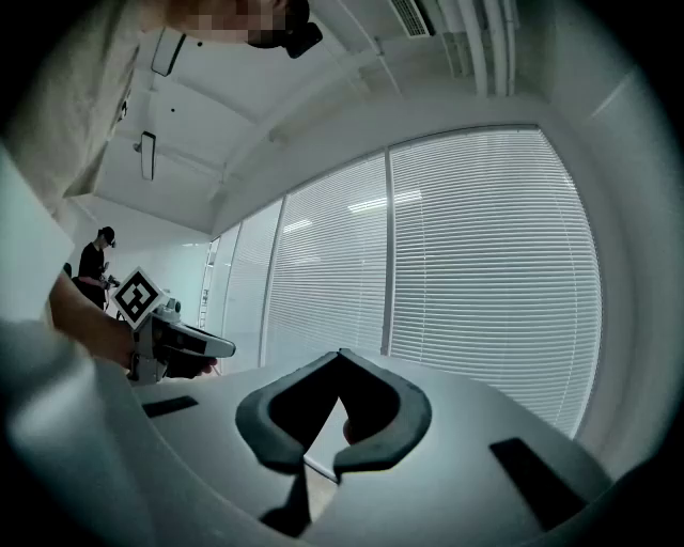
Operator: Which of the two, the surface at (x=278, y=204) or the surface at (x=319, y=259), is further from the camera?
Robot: surface at (x=278, y=204)
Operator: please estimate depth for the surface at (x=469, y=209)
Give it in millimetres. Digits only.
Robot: 665
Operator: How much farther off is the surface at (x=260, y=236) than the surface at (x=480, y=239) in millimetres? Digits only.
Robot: 1144
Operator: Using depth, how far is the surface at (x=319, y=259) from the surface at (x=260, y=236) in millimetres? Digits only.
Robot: 1054
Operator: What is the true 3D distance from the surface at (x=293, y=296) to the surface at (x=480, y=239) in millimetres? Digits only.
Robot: 1251
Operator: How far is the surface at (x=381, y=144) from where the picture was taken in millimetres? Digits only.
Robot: 1022
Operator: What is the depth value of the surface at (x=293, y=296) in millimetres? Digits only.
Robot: 1228
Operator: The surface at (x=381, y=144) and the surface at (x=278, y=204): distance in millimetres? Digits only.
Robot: 1238
